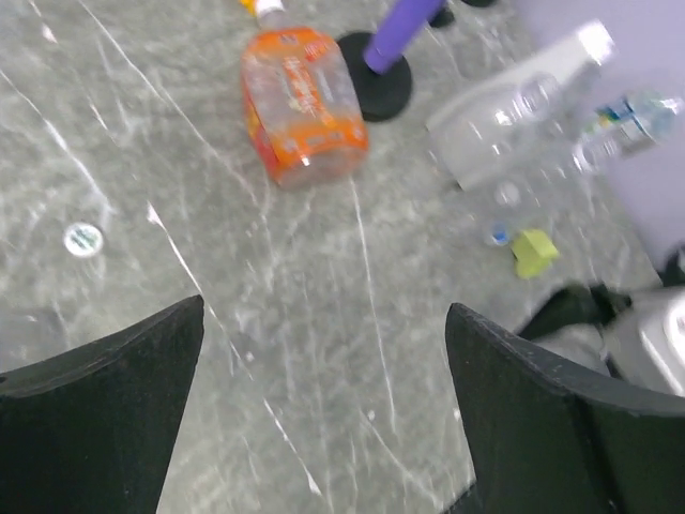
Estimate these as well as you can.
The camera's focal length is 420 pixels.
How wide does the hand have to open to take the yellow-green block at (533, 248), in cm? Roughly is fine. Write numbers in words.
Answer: Five centimetres
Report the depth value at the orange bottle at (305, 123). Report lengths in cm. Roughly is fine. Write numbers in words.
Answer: Thirty-nine centimetres
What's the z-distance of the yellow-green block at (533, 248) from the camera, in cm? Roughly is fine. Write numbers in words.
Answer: Fifty-one centimetres
